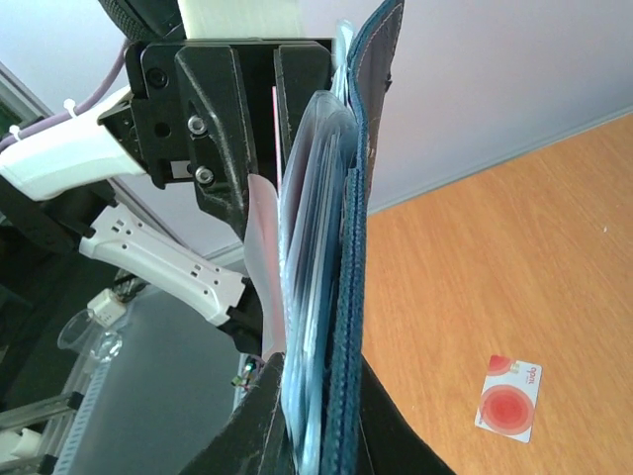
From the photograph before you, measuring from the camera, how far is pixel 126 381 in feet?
2.43

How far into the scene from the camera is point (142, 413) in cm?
66.3

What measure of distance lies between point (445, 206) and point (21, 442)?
35.55 inches

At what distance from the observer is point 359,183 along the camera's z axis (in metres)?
0.08

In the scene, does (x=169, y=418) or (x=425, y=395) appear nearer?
(x=425, y=395)

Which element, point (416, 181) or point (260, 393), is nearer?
point (260, 393)

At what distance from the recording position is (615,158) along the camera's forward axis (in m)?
0.56

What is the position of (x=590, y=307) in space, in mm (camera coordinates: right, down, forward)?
(322, 84, 446)

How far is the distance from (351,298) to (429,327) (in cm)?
49.4

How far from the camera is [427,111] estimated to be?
0.68 metres

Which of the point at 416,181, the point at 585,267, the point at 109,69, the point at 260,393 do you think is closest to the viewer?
the point at 260,393

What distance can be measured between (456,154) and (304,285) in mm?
731

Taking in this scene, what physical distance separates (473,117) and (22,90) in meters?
0.77

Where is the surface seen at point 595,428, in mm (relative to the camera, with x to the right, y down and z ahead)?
(273, 188, 372)

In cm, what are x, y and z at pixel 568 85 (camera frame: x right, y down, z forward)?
(43.0, -25.2, 64.9)

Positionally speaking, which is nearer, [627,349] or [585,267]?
[627,349]

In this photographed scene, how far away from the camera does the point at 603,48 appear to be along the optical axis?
0.61m

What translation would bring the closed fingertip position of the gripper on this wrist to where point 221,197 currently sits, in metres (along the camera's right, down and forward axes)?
(-0.036, -0.048, 0.052)

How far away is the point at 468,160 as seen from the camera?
2.434 feet

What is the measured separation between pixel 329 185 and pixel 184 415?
650mm

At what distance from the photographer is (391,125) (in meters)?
0.69

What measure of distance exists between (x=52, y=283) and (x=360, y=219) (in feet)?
13.00

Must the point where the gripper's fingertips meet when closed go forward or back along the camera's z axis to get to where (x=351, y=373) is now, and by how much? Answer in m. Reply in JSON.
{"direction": "back", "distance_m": 0.031}

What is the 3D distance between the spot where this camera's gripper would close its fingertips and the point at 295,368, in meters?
0.03

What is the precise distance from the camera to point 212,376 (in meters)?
0.65

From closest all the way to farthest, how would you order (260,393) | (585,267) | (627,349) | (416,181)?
(260,393), (627,349), (585,267), (416,181)

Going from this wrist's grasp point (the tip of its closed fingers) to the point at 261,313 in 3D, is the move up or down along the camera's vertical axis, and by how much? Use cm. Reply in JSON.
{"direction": "down", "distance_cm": 6.9}
